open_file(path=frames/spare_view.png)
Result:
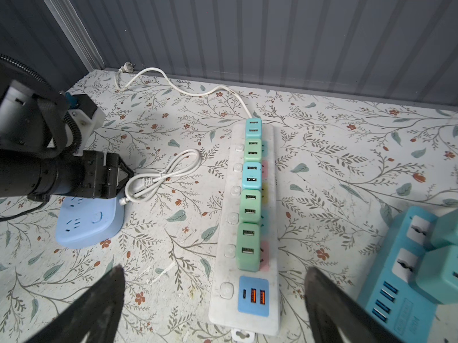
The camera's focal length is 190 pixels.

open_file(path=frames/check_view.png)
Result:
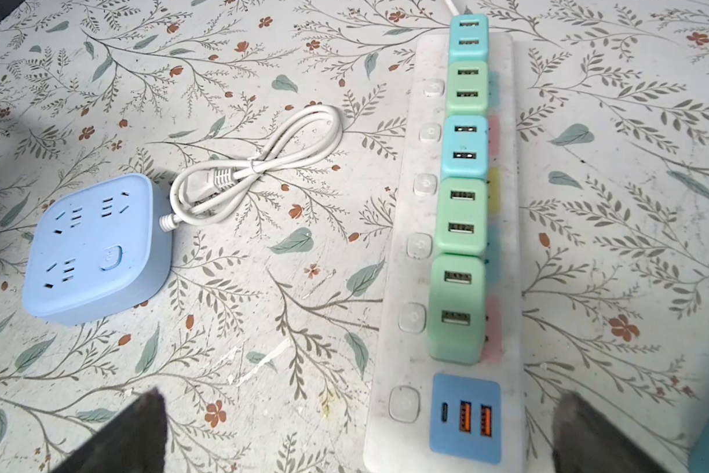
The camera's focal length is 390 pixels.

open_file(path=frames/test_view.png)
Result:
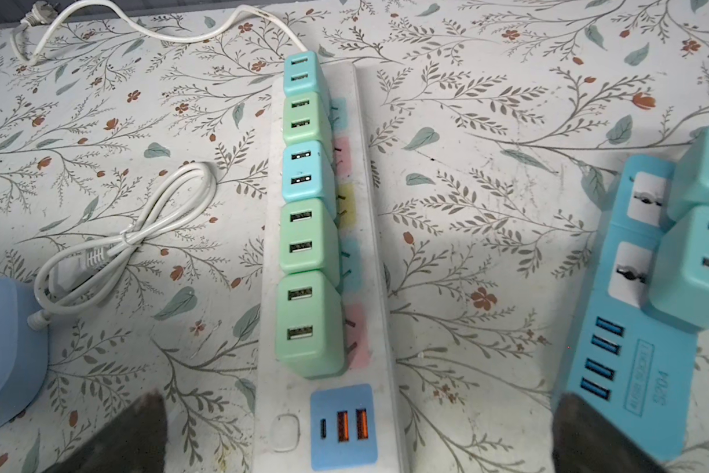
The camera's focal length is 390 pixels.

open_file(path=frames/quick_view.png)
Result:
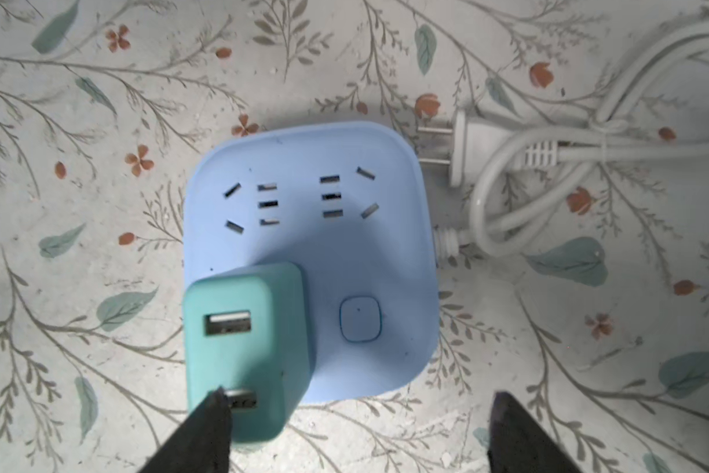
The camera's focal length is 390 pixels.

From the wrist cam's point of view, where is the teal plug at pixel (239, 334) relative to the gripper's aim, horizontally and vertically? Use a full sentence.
The sideways and vertical offset from the gripper's axis to the teal plug at pixel (239, 334) is 3.0 cm left and 1.1 cm up.

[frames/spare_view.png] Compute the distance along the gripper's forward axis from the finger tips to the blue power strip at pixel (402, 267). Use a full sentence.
The blue power strip at pixel (402, 267) lies ahead of the gripper tips, along the gripper axis, by 8.1 cm.

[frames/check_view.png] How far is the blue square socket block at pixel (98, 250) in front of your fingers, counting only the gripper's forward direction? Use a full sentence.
Along where the gripper points, the separation between its tips and the blue square socket block at pixel (98, 250) is 17.8 cm.

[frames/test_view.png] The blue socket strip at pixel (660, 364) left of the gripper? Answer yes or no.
No

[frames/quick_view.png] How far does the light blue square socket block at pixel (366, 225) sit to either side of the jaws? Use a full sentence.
The lateral shift required before the jaws line up with the light blue square socket block at pixel (366, 225) is 0.4 cm right.

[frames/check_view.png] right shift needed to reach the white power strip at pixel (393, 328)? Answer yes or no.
Yes

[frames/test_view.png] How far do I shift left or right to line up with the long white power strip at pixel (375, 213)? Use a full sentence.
The off-center distance of the long white power strip at pixel (375, 213) from the gripper centerline is 1.4 cm right.

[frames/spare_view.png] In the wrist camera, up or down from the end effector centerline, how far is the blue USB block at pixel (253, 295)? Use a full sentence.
In the wrist camera image, the vertical offset of the blue USB block at pixel (253, 295) from the gripper's pointing line is 13.6 cm down.

